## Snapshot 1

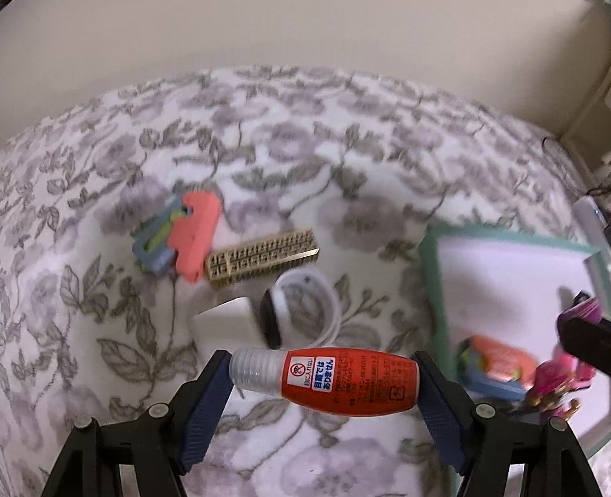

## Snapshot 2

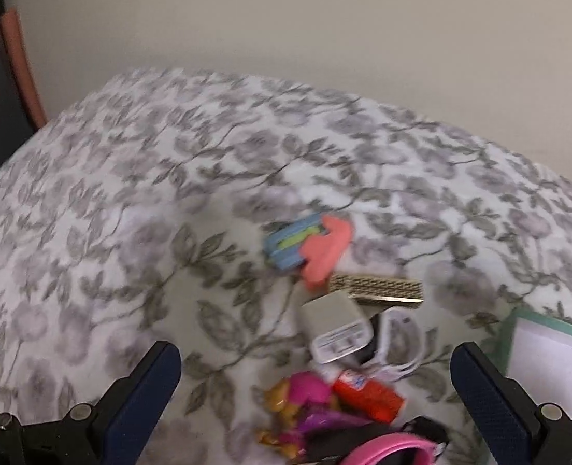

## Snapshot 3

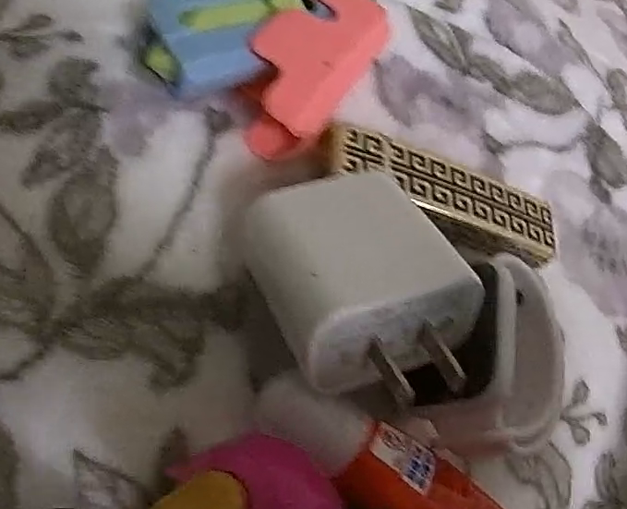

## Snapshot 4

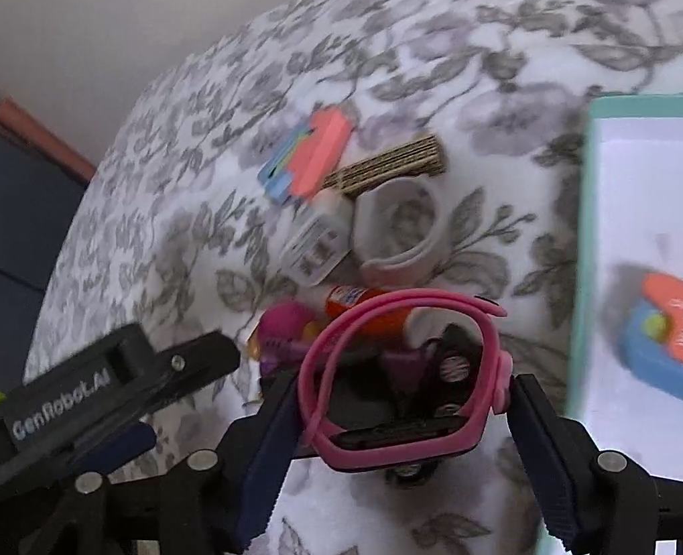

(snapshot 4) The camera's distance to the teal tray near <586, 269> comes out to 13.4 cm.
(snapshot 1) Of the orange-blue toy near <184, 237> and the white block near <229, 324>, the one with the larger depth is the orange-blue toy.
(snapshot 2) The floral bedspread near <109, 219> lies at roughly 33.0 cm from the camera.
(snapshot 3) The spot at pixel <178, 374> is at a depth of 12.9 cm.
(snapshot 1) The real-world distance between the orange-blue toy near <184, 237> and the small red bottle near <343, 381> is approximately 15.4 cm.
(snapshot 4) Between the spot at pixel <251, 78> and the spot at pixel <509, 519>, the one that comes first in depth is the spot at pixel <509, 519>.
